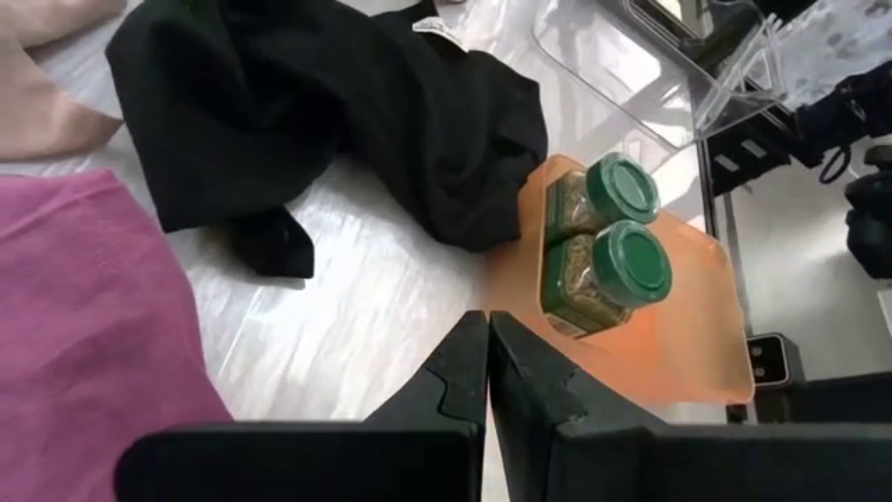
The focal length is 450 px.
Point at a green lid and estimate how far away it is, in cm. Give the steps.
Position in the image: (633, 271)
Endpoints: (620, 221), (641, 305)
Apparent span = sqrt((641 - 620)^2 + (305 - 221)^2) = 87 px
Real span ≈ 4.3 cm
Distance = focal length * real span / apparent span = 450 * 4.3 / 87 = 22.2 cm
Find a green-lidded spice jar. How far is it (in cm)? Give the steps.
Position in the image: (605, 271)
Endpoints: (541, 298), (667, 258)
Apparent span = sqrt((667 - 541)^2 + (298 - 258)^2) = 132 px
Real span ≈ 6.9 cm
Distance = focal length * real span / apparent span = 450 * 6.9 / 132 = 23.5 cm
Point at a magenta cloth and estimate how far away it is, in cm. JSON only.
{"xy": [103, 378], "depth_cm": 13.7}
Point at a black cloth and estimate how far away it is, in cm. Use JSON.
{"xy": [268, 84], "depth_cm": 24.0}
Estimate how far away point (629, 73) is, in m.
0.532
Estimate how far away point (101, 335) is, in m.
0.138
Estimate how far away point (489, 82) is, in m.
0.378
